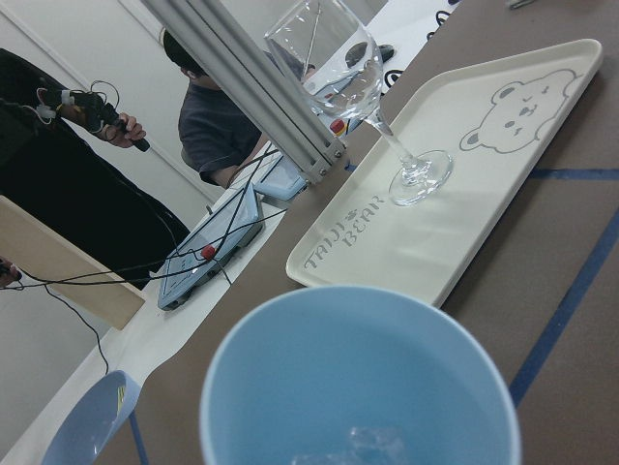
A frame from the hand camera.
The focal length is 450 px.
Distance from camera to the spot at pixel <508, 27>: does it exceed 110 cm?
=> nope
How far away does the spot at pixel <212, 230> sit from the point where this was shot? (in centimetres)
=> 102 cm
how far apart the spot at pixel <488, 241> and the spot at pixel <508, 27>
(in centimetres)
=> 34 cm
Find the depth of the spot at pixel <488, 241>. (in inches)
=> 13 in
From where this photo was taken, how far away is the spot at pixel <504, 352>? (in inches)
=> 11 in
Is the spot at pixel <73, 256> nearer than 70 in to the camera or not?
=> yep
